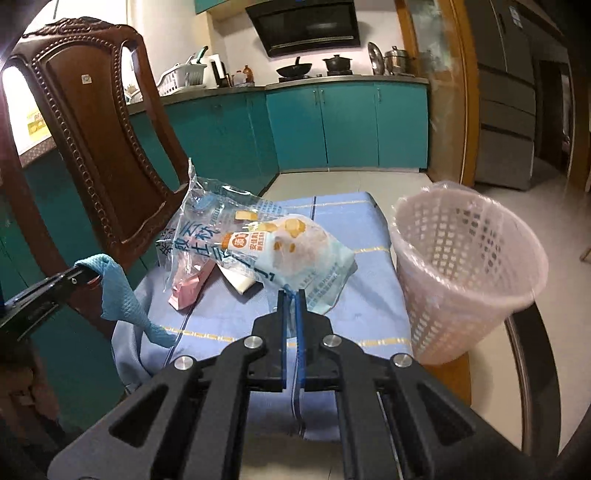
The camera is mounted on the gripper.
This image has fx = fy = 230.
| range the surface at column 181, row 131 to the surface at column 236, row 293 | 81 cm |
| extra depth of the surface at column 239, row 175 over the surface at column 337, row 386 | 124 cm |
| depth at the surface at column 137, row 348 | 23 cm |
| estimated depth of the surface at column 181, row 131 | 79 cm |
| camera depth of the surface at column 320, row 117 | 157 cm |
